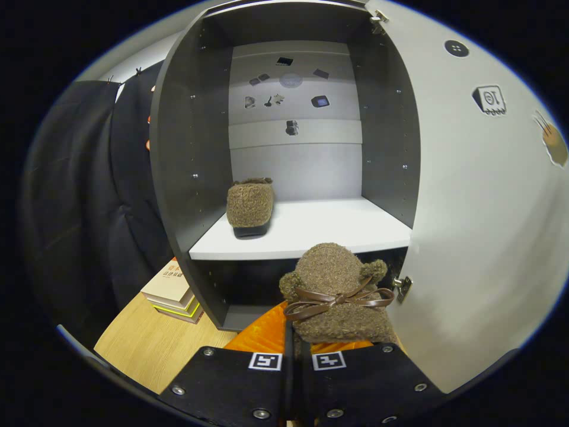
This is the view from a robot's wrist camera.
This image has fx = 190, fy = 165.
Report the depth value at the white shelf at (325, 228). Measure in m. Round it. That's 0.30 m.
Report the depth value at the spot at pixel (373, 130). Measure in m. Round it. That's 0.37 m.
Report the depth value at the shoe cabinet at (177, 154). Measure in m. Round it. That's 0.23 m.
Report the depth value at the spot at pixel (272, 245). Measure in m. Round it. That's 0.26 m.
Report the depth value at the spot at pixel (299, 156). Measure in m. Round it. That's 0.47 m.
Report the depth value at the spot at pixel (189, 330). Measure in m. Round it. That's 0.38 m.
